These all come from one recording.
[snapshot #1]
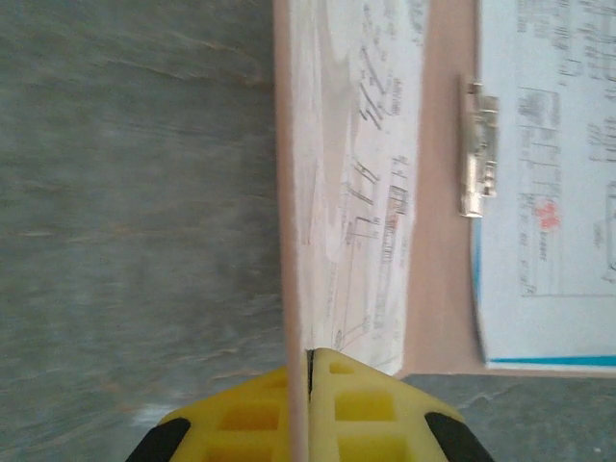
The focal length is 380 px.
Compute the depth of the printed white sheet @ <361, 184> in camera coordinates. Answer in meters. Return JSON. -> {"answer_m": 0.233}
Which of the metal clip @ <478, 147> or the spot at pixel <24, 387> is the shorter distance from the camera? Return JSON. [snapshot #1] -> {"answer": "spot at pixel <24, 387>"}
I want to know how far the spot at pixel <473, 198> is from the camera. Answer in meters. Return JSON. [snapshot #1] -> {"answer_m": 0.253}
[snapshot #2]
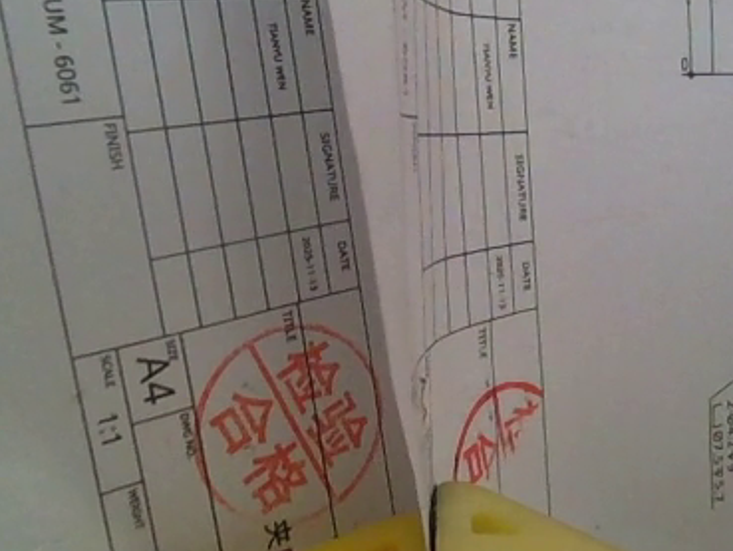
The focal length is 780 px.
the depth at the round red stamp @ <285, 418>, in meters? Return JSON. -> {"answer_m": 0.097}
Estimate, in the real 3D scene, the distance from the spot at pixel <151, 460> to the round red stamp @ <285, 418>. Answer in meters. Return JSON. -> {"answer_m": 0.016}
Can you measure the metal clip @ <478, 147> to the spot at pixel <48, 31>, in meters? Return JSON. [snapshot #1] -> {"answer_m": 0.277}
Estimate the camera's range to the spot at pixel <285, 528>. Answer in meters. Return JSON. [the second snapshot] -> {"answer_m": 0.098}
